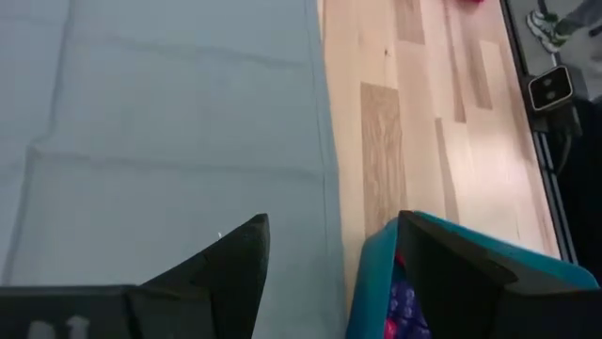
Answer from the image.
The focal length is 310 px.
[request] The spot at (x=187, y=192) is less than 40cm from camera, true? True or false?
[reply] True
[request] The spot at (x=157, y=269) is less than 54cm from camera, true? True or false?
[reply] True
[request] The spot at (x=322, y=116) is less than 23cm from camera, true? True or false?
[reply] False
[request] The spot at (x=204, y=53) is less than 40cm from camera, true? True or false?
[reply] True
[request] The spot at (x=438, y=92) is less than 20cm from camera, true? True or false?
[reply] False
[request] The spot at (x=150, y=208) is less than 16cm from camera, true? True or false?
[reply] False
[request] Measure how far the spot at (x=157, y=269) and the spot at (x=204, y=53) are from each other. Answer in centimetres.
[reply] 19.5cm
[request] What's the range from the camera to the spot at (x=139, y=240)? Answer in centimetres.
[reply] 22.2cm
